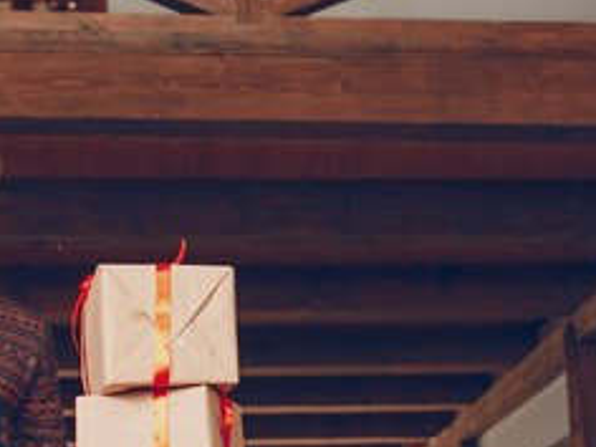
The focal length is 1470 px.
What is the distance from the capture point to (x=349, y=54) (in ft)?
13.5

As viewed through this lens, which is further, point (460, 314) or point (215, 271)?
point (460, 314)

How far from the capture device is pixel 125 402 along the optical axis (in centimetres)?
191

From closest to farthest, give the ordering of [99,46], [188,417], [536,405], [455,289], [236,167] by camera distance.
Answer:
[188,417], [99,46], [236,167], [455,289], [536,405]

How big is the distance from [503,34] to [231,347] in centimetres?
246

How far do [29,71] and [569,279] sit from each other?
338 cm

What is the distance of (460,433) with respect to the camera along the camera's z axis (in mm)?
9219

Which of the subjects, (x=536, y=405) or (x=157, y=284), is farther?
(x=536, y=405)

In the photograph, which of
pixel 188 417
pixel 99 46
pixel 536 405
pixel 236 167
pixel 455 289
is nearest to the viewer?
pixel 188 417

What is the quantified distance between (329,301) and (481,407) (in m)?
2.54

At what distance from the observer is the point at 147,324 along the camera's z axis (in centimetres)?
192

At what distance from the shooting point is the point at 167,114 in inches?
157

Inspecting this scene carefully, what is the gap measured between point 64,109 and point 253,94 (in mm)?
514

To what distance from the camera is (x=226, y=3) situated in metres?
4.13

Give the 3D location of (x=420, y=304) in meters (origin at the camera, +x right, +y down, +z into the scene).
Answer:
(0.54, 0.36, 6.49)

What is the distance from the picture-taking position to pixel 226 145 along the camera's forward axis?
4.90 meters

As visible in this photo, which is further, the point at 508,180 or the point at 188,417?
the point at 508,180

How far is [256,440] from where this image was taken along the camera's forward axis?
9587 millimetres

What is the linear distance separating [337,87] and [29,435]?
225cm

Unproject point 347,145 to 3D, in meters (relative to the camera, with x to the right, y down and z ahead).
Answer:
(0.16, -0.26, 4.91)

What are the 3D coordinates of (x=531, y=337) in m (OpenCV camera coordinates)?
(1.21, 0.59, 7.64)

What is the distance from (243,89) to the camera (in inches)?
159

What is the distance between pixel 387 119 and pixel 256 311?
2407 mm
